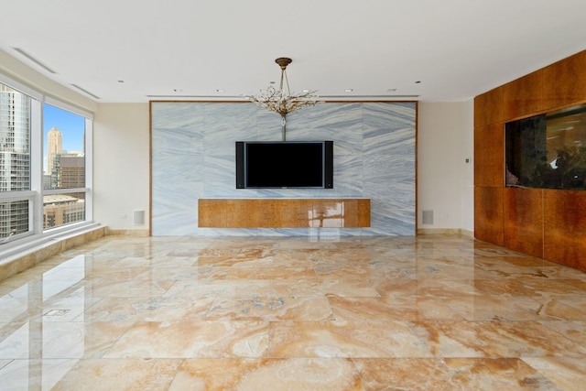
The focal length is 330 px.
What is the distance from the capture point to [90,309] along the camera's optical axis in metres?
3.04

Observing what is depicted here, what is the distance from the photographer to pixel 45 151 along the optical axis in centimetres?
556

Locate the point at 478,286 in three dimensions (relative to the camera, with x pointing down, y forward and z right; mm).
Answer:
(995, 3666, 2034)

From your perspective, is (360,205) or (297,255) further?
(360,205)

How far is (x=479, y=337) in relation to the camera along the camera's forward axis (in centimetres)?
247

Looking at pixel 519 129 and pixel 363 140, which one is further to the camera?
pixel 363 140

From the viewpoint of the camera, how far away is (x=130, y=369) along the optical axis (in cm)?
207

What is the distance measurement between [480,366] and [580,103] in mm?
3963

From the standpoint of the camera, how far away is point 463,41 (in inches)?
155

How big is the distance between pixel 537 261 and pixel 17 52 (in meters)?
7.56

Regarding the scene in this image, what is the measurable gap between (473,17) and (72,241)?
6.64 meters

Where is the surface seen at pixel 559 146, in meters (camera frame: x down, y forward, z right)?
(-0.66, 4.57, 3.65)

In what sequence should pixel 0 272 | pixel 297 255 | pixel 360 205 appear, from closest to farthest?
pixel 0 272 < pixel 297 255 < pixel 360 205

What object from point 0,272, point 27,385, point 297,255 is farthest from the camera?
point 297,255

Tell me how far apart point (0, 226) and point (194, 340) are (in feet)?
13.1

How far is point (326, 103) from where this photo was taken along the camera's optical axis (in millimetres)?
6879

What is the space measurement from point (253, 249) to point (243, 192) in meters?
1.65

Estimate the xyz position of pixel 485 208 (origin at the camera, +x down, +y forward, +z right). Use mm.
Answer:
(239, 6230, 3594)

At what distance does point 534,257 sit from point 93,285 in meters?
5.97

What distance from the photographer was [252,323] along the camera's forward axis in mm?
2723

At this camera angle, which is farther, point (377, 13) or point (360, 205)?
point (360, 205)

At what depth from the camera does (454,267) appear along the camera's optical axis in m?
4.44

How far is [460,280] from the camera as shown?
3.87 metres
